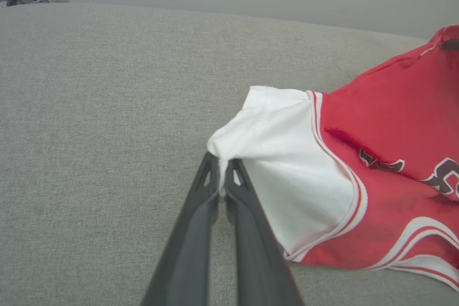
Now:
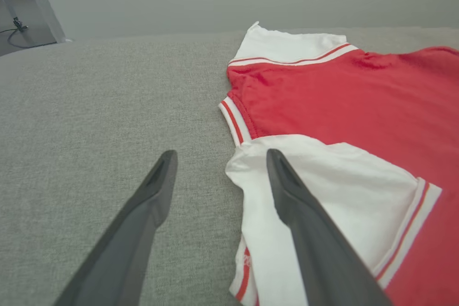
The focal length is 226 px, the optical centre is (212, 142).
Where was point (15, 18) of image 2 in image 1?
out of view
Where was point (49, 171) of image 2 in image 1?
[62, 114]
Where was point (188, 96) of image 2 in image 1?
[173, 68]
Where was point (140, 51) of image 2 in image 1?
[134, 22]
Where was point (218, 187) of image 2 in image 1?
[189, 138]
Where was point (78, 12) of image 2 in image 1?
out of view
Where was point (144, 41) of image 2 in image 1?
[138, 13]
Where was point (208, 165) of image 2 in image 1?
[183, 122]
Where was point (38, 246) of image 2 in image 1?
[58, 165]
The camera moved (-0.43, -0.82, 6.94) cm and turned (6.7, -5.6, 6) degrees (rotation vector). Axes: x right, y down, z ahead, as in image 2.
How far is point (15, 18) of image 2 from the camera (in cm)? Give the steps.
Same point in image 1: out of view, so can't triangulate
Estimated depth ≈ 99.4 cm
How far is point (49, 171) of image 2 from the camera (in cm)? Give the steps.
Same point in image 1: (62, 114)
Lens distortion: small
With the camera's turn undone = (62, 114) rotated by (-6.7, 5.6, -6) degrees = (92, 155)
Shift in x = 92 - 49 = 43 px
Pixels from centre = 92 - 212 = -120 px
Depth = (focal length · move right - pixels from centre · move ahead) / shift = (226 · (-0.43) - (-120) · 6.94) / 43 = (-97.18 - (-832.8)) / 43 = 735.62 / 43 = 17.1 cm
